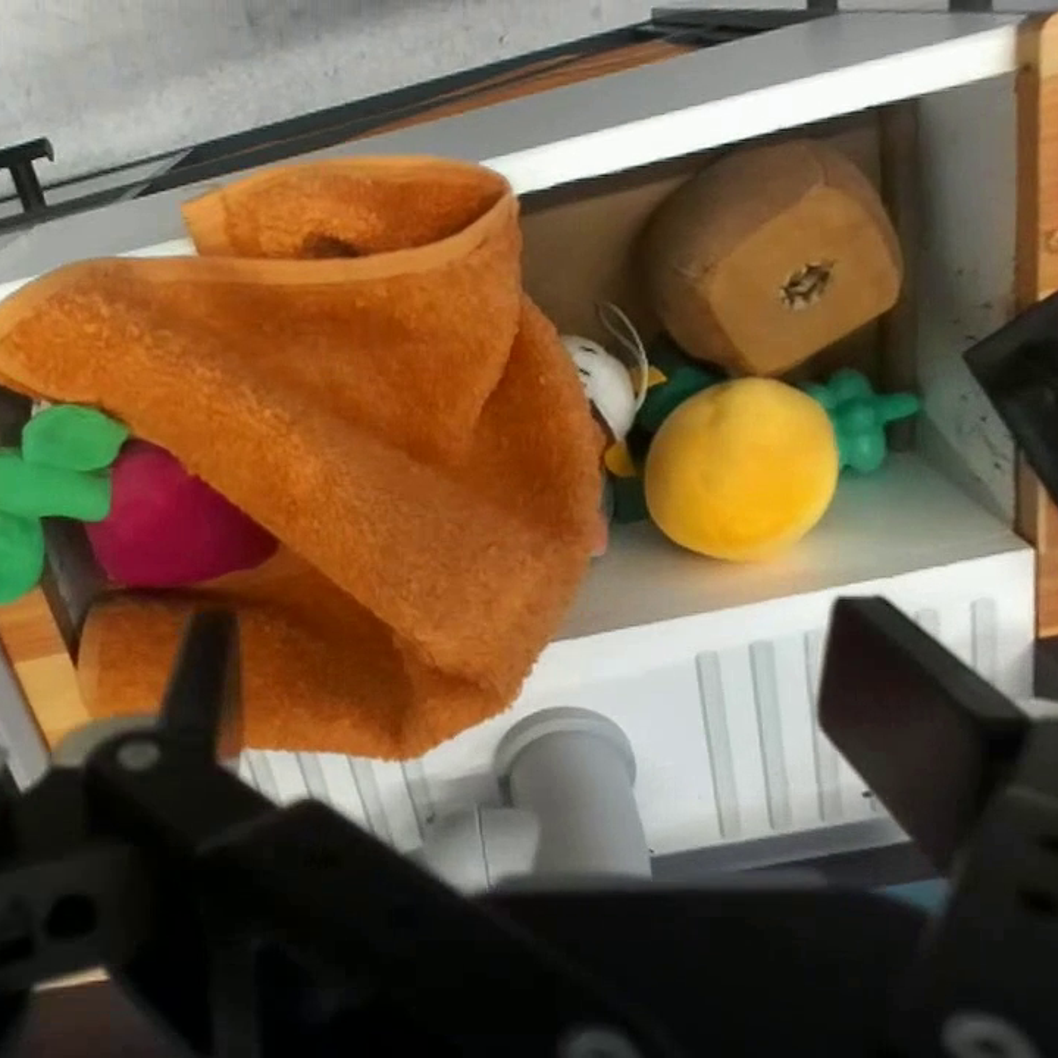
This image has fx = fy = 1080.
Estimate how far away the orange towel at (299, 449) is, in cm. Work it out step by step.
Actual size: about 18.7 cm
Edges: (203, 197), (416, 753)
Size in pixels = sqrt((416 - 203)^2 + (753 - 197)^2) = 595 px
Distance = focal length * actual size / size in pixels = 1080 * 18.7 / 595 = 33.9 cm
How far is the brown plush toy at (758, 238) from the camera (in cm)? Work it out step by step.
Actual size: about 7.4 cm
Edges: (713, 163), (823, 347)
Size in pixels = sqrt((823 - 713)^2 + (347 - 163)^2) = 214 px
Distance = focal length * actual size / size in pixels = 1080 * 7.4 / 214 = 37.3 cm
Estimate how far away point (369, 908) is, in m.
0.081
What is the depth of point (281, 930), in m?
0.085
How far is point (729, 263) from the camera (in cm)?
35.5
